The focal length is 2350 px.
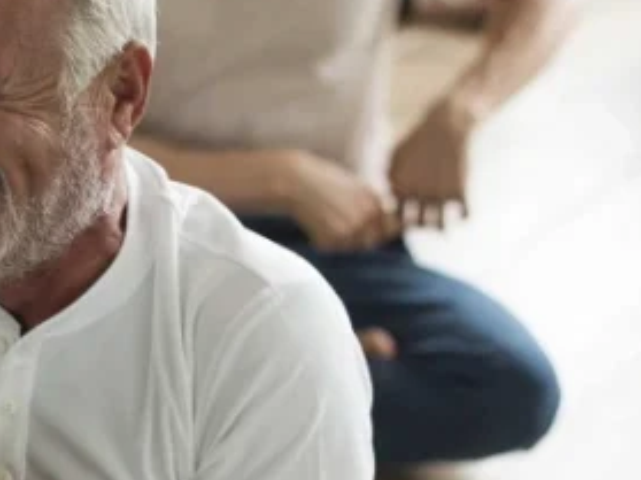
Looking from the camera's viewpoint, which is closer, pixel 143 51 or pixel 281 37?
pixel 143 51

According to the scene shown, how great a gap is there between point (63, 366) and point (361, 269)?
1195mm

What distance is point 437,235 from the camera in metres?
3.75

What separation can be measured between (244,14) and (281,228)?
0.91 feet

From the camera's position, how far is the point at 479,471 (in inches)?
119

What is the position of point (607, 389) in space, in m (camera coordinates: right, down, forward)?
(0.39, 0.21, 3.26)

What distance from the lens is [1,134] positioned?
1.71 metres

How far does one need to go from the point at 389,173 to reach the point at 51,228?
1.12m

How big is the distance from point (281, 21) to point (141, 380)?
1125 millimetres

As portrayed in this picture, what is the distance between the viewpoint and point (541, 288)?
358 centimetres

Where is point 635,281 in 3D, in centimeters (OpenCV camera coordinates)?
(48, 6, 361)

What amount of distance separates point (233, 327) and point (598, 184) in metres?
2.31

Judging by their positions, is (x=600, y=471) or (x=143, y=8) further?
(x=600, y=471)

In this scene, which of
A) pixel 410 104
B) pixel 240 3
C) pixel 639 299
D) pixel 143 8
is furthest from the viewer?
pixel 410 104

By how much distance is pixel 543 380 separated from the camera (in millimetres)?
2912

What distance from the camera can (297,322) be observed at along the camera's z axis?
1752 millimetres

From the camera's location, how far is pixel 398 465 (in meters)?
3.01

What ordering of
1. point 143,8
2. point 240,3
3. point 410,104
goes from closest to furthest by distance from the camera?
point 143,8
point 240,3
point 410,104

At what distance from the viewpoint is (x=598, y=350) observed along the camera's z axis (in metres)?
3.38

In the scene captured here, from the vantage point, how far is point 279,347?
1742mm

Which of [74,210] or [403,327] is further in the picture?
[403,327]

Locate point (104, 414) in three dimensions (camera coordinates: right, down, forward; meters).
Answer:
(-0.17, 0.14, 1.81)

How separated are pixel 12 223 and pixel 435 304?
127 centimetres
